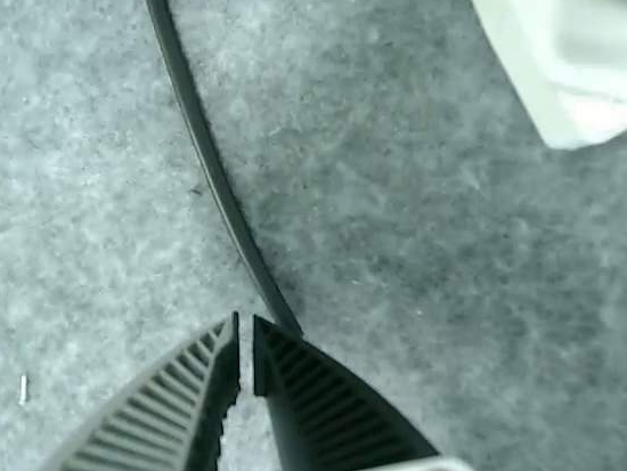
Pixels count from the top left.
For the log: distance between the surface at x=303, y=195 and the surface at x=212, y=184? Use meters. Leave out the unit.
0.026
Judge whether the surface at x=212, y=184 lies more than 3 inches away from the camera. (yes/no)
Yes.
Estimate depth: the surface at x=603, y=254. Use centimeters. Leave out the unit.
12.8
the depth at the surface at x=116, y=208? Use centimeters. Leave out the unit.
15.2
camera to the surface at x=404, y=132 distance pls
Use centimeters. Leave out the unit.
13.5
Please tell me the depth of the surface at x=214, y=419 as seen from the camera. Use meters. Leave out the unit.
0.097
